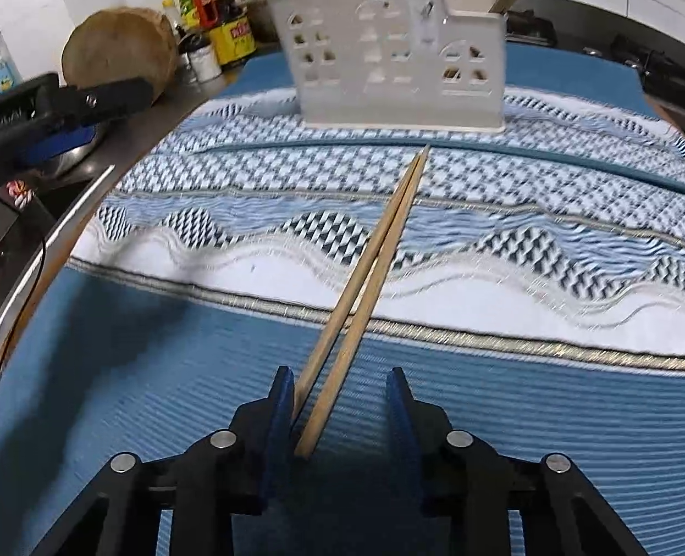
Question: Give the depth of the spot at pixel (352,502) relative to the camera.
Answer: Relative to the camera, the spot at pixel (352,502) sits at a depth of 11.8 cm.

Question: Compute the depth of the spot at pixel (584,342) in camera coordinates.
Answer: From where the picture was taken, the spot at pixel (584,342) is about 13.8 cm away.

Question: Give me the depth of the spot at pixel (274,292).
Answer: The distance between the lens and the spot at pixel (274,292) is 19.5 cm.

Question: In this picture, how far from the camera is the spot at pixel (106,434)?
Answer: The spot at pixel (106,434) has a depth from the camera of 15.4 cm.

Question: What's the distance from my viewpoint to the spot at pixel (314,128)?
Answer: From where the picture was taken, the spot at pixel (314,128) is about 30.5 cm away.

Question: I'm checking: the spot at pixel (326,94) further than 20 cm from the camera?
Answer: Yes

